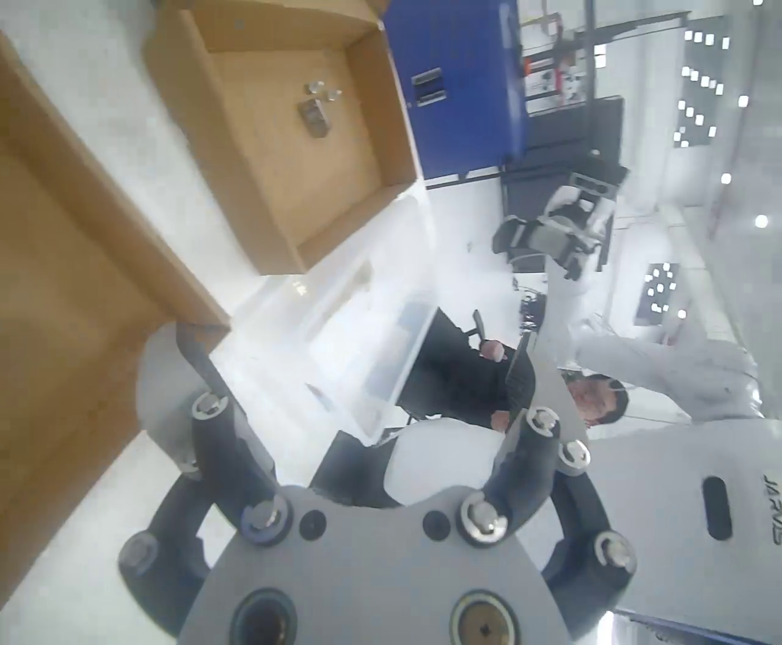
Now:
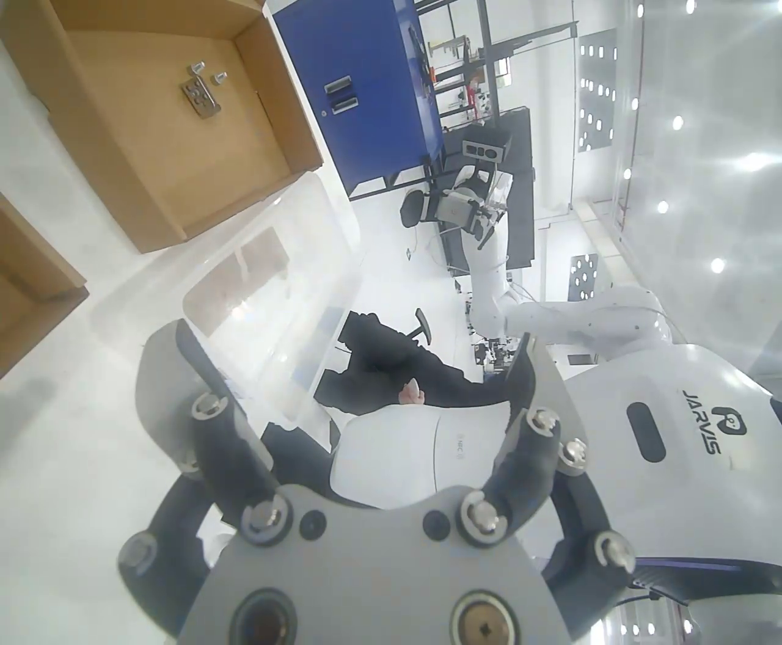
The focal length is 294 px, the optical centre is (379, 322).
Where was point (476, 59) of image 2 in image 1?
[569, 41]
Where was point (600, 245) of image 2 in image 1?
[684, 254]
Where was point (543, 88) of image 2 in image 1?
[641, 74]
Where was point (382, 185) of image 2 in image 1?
[455, 178]
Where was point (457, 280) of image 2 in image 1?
[515, 276]
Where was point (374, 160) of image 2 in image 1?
[456, 156]
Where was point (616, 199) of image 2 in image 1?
[709, 205]
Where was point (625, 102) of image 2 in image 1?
[732, 97]
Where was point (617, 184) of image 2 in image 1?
[712, 188]
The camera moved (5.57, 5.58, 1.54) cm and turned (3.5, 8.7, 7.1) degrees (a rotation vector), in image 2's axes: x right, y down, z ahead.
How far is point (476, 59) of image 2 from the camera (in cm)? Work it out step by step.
In image 1: (569, 41)
Lens distortion: too large to triangulate
Depth: about 358.7 cm
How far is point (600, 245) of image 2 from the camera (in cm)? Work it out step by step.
In image 1: (684, 254)
Lens distortion: too large to triangulate
Depth: about 599.3 cm
